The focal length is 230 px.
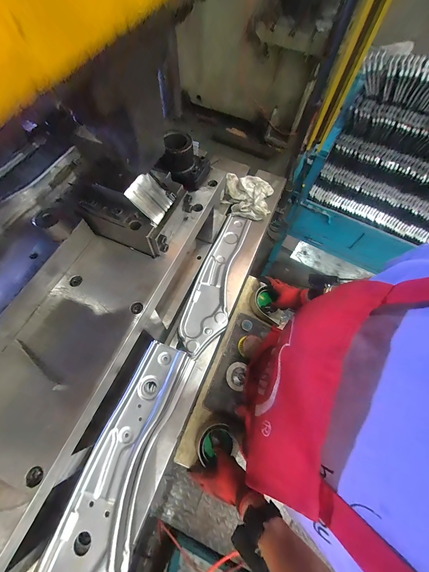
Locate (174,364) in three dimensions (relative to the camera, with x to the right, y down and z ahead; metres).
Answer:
(-0.078, 0.154, 0.450)

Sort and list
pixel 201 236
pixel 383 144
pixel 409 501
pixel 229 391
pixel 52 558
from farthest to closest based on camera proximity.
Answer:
pixel 383 144
pixel 201 236
pixel 229 391
pixel 52 558
pixel 409 501

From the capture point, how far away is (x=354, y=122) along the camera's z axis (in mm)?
806

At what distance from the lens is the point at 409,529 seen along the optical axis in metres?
0.14

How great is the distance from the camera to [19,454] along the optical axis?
0.32 metres

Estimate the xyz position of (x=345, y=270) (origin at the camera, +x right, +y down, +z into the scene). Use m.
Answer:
(0.917, -0.111, 1.613)

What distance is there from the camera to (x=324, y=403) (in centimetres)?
21.1

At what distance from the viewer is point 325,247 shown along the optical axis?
3.640 ft

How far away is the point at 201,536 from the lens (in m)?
1.02

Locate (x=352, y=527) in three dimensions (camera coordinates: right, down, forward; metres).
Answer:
(0.097, 0.169, 0.161)

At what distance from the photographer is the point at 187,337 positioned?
56.2 centimetres

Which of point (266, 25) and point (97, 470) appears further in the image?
point (266, 25)

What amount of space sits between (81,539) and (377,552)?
42.2 centimetres

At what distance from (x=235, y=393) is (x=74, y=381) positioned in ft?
1.17

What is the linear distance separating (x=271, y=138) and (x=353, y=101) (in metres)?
1.67

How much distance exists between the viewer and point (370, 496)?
0.16 metres

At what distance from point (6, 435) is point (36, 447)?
0.142 ft

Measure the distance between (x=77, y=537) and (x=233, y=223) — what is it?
2.414 ft

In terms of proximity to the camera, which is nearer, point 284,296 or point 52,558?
point 52,558

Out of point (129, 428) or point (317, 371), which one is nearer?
point (317, 371)

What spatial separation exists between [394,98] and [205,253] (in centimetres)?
76.6

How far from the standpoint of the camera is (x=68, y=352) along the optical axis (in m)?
0.41

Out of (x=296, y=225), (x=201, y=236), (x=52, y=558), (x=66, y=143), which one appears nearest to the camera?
(x=52, y=558)
